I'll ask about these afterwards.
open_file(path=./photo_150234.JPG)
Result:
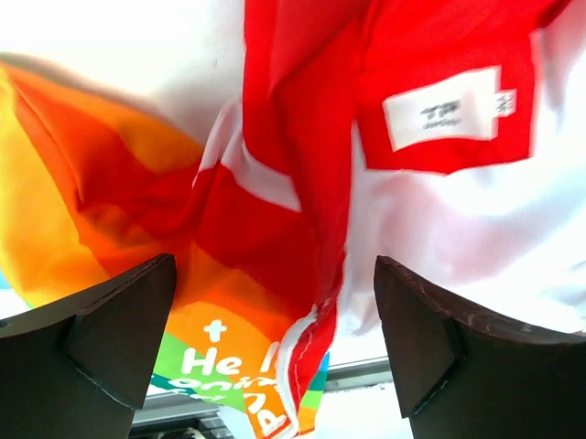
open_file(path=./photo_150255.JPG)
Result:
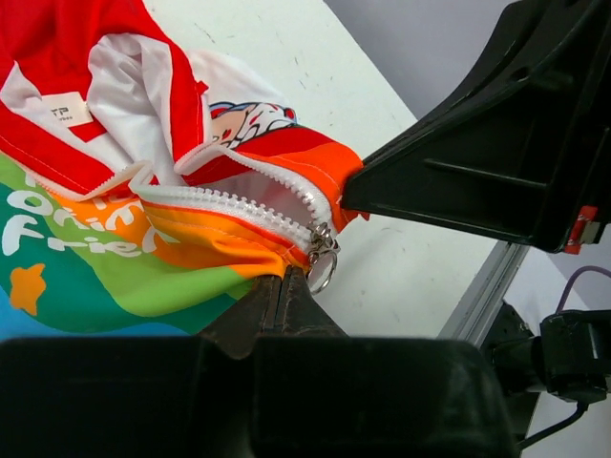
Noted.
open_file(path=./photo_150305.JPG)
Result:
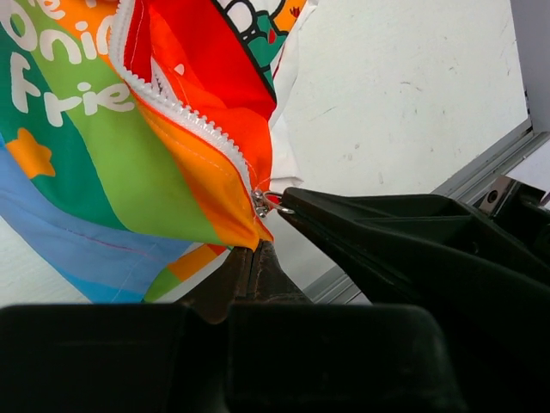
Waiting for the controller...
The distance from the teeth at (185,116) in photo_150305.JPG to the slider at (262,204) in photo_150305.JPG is 52 mm.
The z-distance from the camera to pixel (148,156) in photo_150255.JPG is 341 mm.
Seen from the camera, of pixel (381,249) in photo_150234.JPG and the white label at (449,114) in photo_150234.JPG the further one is pixel (381,249) in photo_150234.JPG.
